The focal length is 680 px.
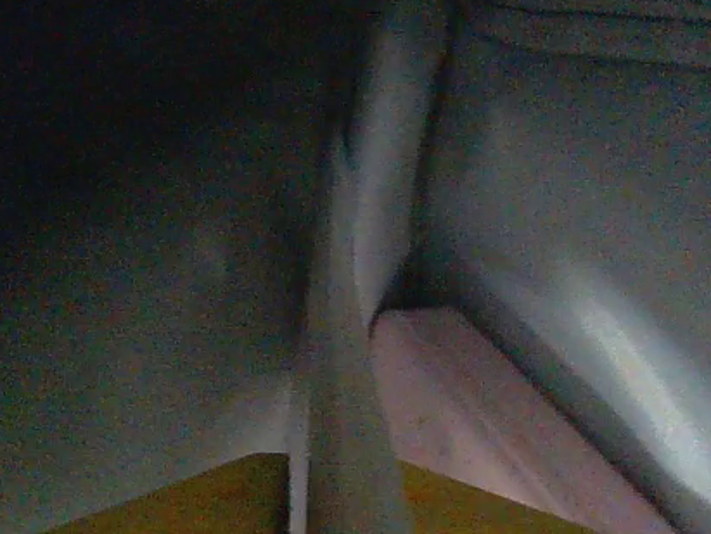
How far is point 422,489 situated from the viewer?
3.16 inches

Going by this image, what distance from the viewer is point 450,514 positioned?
7.5 cm

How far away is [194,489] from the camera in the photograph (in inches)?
3.08

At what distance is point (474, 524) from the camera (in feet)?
0.240
